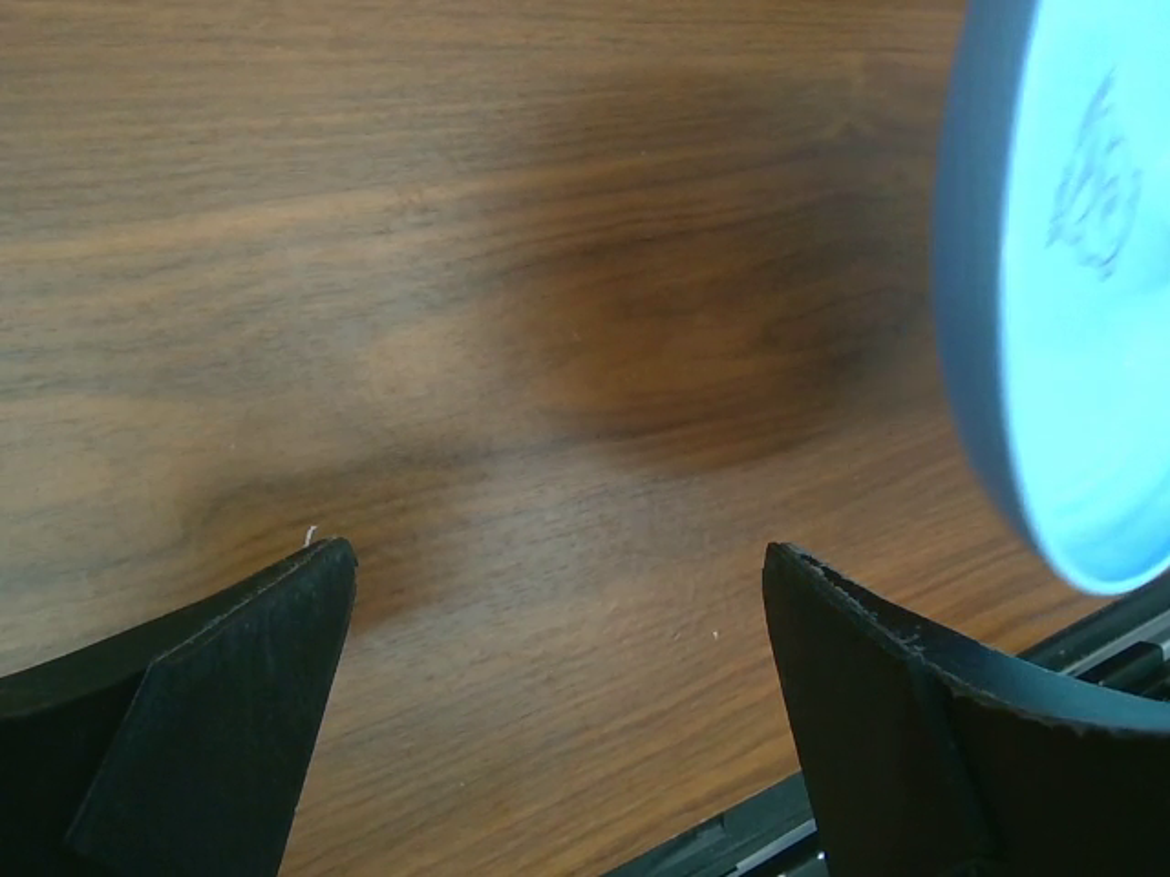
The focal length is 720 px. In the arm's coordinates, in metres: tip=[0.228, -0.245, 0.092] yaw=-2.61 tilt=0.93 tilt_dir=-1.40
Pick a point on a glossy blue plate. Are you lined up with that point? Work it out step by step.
Glossy blue plate: at (1053, 154)
Where the gripper would land if it went straight down: (455, 523)
Error right in the picture ≈ 0.101 m
Error up in the picture ≈ 0.088 m
Picture right, in the arm's axes = (cos(yaw), sin(yaw)) = (cos(-2.61), sin(-2.61)) = (-0.862, -0.507)
Picture up, in the arm's axes = (-sin(yaw), cos(yaw)) = (0.507, -0.862)
Move = error right × picture right + error up × picture up = 0.101 × (-0.862, -0.507) + 0.088 × (0.507, -0.862) = (-0.042, -0.127) m
Target = tip + move = (0.228, -0.245) + (-0.042, -0.127) = (0.186, -0.372) m
Length of the move = √((-0.042)² + (-0.127)²) = 0.134 m
Lined up (within 0.02 m)? 0.134 ≥ 0.02, so no
